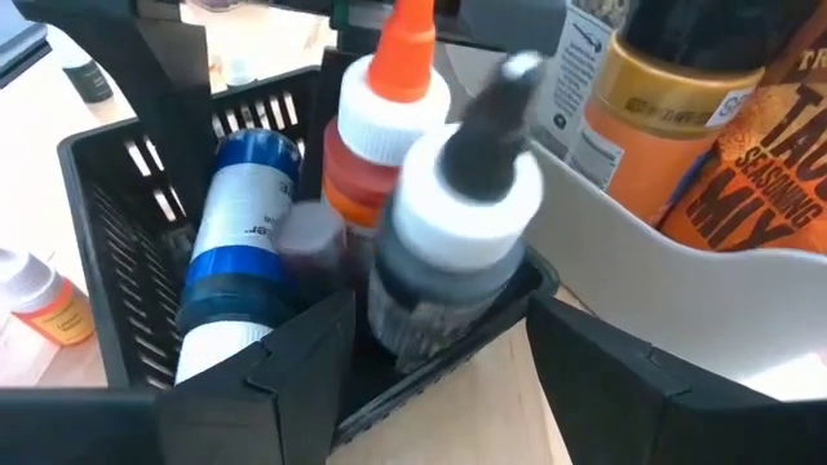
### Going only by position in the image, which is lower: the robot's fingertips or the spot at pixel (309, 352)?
The spot at pixel (309, 352).

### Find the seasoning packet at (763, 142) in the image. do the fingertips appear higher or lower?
Lower.

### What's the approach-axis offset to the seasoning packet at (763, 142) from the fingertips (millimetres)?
40mm.

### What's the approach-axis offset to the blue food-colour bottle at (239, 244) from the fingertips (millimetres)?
17mm.

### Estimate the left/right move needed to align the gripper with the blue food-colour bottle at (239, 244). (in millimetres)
Left by 60mm.

